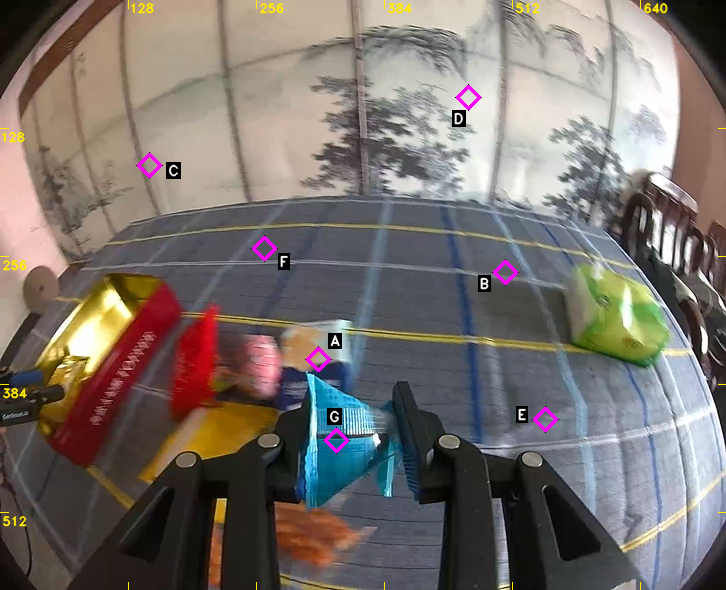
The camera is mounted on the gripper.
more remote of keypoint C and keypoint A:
keypoint C
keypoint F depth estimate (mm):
392
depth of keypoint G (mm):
91
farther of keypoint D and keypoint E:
keypoint D
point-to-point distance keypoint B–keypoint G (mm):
323
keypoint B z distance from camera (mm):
325
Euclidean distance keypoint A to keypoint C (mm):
1297
